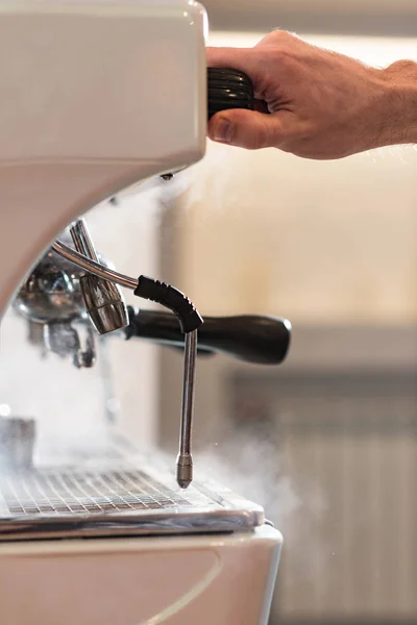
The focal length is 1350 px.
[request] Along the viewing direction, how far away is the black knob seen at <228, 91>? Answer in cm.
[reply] 99.2 cm
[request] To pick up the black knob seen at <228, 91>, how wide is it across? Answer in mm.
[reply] 40 mm
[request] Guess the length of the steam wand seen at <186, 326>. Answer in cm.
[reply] 21.1 cm
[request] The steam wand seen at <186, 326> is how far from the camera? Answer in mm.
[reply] 1051 mm
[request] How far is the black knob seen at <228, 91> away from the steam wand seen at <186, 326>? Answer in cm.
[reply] 18.6 cm
